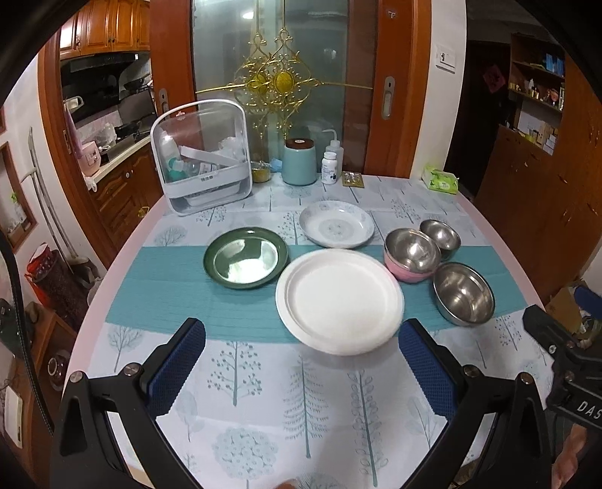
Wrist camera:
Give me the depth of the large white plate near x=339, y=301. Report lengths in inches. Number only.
15.9
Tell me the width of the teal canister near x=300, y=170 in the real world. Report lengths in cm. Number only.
10.2
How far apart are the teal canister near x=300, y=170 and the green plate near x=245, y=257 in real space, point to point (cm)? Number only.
34.6
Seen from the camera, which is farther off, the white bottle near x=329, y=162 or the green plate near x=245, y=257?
white bottle
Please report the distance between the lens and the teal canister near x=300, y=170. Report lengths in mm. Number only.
671
